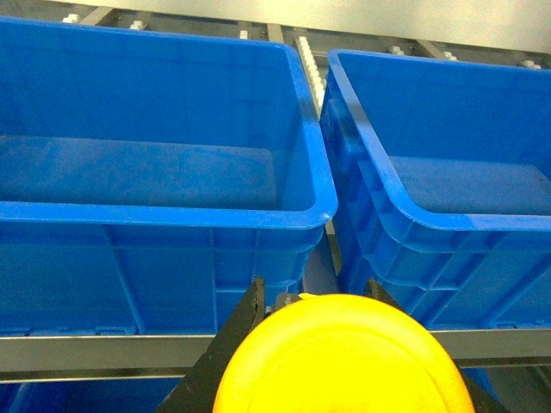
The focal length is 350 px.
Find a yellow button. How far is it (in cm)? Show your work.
Position in the image: (344, 362)
Edges: (235, 353), (447, 353)
Apparent size = 447 - 235 = 212 px
Real size ~ 4.4 cm
Depth = focal length * real size / apparent size = 350 * 4.4 / 212 = 7.3 cm
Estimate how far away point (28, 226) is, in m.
0.20
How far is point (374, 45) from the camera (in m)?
1.02
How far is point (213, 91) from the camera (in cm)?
46.6
